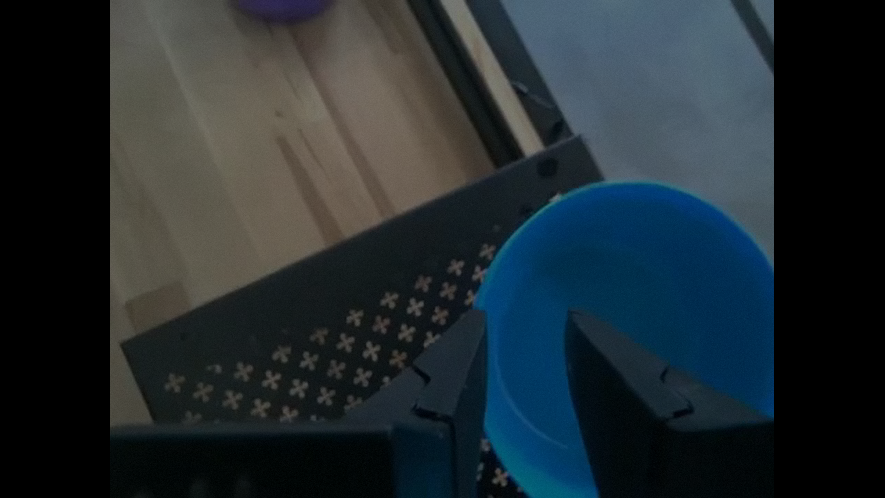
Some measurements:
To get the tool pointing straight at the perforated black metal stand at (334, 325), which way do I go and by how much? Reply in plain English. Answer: Needs 76 millimetres left and 42 millimetres down to point at the perforated black metal stand at (334, 325).
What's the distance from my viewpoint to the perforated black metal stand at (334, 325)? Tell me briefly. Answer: Roughly 191 millimetres from the viewpoint.
